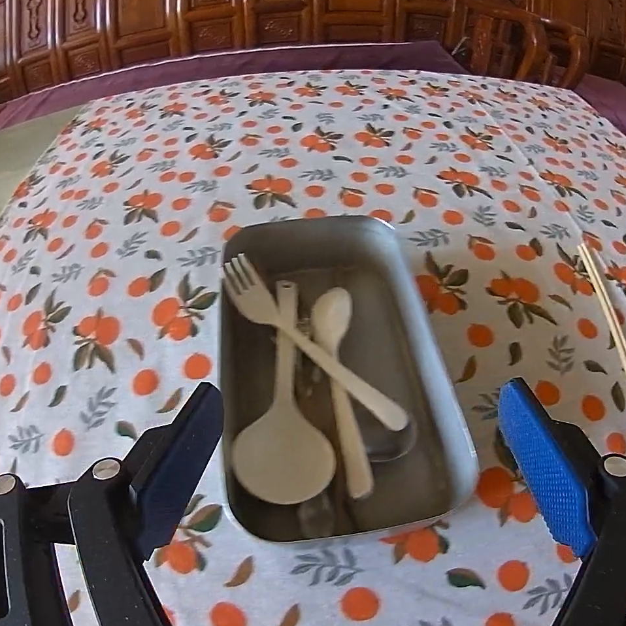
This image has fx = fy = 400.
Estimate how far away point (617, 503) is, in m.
0.059
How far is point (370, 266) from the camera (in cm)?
32.0
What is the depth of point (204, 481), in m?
0.206
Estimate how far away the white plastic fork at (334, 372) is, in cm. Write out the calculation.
True size ≈ 14.7 cm
Opposite edges: (223, 265), (394, 431)
Apparent size = √((394 - 223)² + (431 - 265)²) = 238 px
Distance from the camera = focal length · true size / apparent size = 400 · 14.7 / 238 = 24.7 cm
